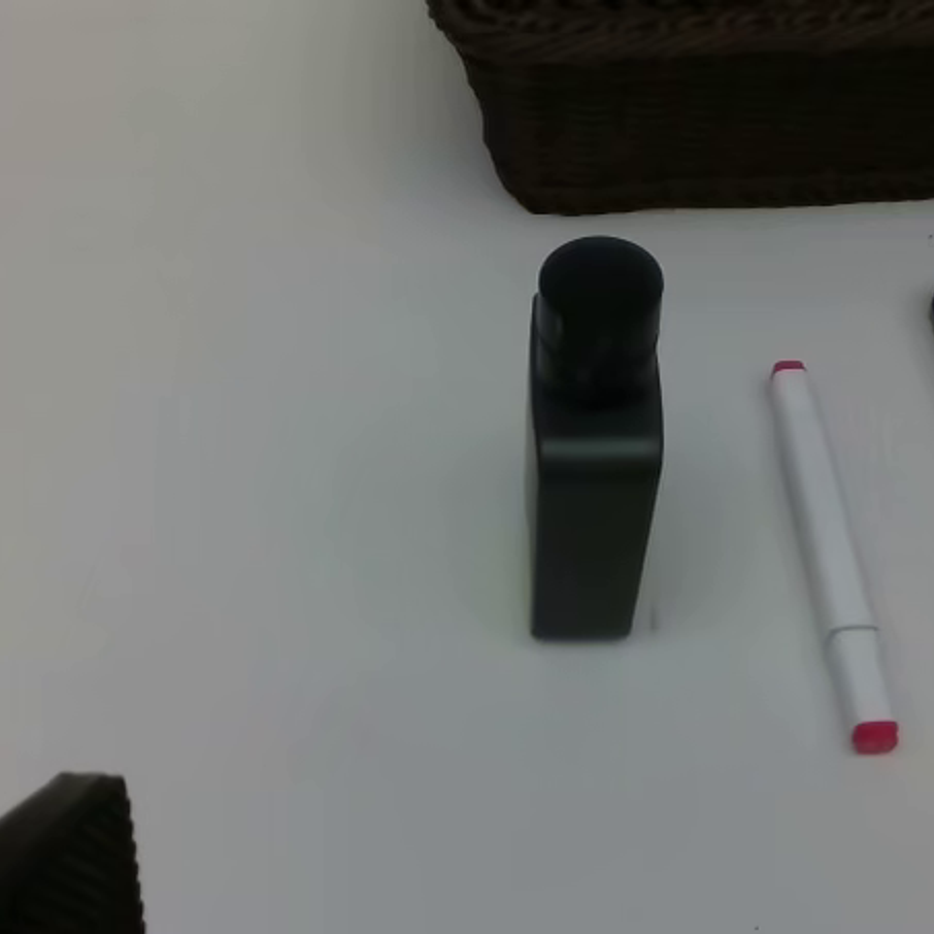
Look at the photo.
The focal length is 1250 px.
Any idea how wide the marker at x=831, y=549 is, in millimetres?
Maybe 16 millimetres.
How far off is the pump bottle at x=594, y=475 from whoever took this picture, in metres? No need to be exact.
Close to 0.33 metres.
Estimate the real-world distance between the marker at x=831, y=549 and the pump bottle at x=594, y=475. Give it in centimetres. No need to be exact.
The distance is about 12 centimetres.
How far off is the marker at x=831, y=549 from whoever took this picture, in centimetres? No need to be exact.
It's about 42 centimetres away.
